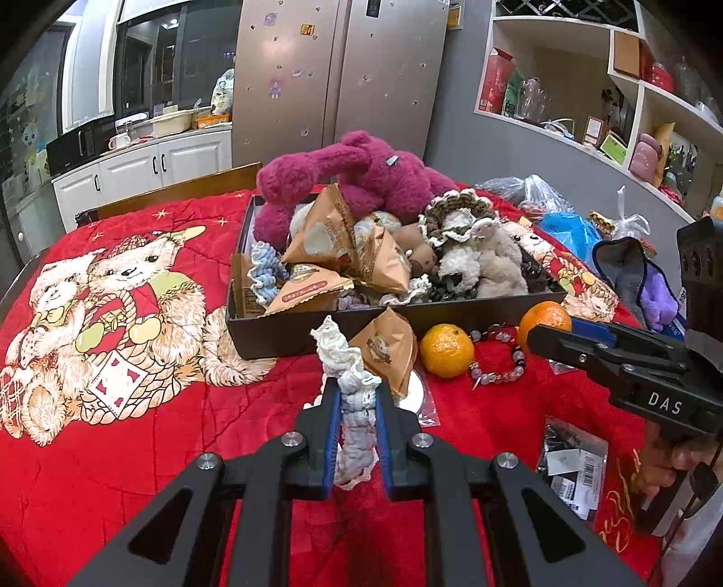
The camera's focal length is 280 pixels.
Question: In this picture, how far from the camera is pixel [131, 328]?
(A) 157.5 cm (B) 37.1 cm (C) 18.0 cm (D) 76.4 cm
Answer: C

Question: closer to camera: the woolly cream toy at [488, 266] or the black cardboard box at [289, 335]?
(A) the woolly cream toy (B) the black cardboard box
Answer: B

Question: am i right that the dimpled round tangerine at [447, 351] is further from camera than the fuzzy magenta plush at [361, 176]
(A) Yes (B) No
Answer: B

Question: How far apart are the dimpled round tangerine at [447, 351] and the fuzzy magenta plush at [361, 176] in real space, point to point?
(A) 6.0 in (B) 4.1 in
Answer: A

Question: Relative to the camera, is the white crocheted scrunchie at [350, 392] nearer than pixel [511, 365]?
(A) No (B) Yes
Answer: B

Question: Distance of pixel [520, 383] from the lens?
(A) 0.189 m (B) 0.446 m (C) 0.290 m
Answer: A

